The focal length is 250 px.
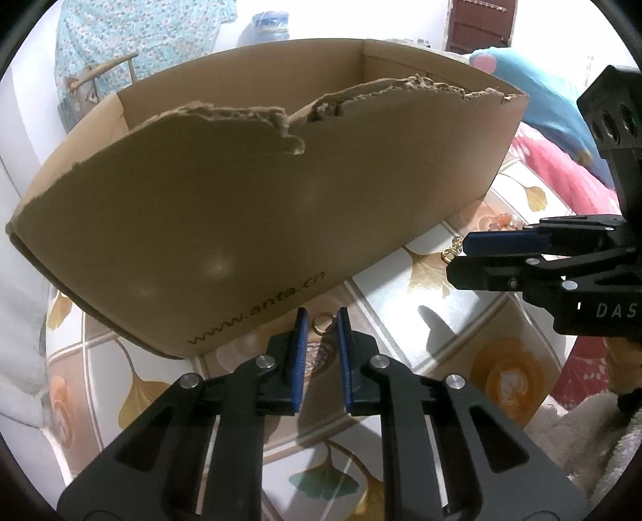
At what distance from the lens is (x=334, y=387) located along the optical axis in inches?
4.24

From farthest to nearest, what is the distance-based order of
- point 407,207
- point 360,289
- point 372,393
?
1. point 360,289
2. point 407,207
3. point 372,393

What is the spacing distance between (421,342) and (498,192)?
19.1 centimetres

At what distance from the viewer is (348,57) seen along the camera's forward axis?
0.229m

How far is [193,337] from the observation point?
9.6 cm

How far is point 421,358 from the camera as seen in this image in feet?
0.378

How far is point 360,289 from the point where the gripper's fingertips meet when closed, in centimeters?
2.9

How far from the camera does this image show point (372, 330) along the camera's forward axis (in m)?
0.126

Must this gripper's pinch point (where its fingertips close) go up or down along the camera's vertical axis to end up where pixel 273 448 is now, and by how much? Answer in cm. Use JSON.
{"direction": "down", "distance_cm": 5.4}

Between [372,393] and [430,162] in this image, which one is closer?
[372,393]

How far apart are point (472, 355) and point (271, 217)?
129 millimetres

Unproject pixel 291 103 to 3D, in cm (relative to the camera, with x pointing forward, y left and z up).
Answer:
(24.7, 3.7, 17.7)

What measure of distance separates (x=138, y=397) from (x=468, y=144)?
0.228m

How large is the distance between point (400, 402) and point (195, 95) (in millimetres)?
276

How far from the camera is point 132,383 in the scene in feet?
0.318

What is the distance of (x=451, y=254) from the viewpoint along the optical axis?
156mm

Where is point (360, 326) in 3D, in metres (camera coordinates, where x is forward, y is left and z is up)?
(0.127, -0.020, -0.037)

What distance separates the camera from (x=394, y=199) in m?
0.103

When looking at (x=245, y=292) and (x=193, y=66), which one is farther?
(x=193, y=66)

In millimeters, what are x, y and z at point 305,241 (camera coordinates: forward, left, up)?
(90, 6, 5)

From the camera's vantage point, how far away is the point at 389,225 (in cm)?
12.2

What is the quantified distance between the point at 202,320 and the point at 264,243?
0.149 ft

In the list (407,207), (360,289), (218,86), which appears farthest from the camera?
(218,86)

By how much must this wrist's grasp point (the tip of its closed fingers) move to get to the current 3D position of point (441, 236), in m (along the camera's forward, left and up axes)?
(0.036, -0.087, 0.049)

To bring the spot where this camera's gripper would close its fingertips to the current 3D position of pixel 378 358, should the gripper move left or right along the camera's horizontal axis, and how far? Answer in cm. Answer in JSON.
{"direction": "right", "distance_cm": 1.9}

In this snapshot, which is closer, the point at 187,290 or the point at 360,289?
the point at 187,290
